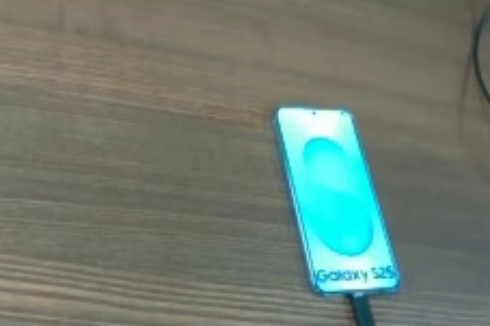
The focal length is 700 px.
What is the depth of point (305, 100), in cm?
55.2
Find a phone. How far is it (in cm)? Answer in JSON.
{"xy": [350, 260], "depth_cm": 48.7}
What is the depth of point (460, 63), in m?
0.640
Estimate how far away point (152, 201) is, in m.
0.462
